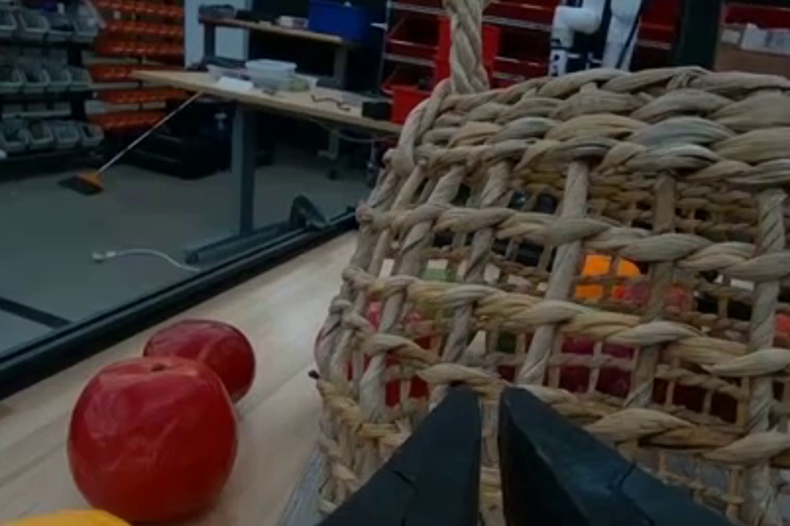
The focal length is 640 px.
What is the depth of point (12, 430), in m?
0.346
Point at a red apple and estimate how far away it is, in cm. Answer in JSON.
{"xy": [152, 434], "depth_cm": 28.3}
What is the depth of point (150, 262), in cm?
256.5
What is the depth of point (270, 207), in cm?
350.2
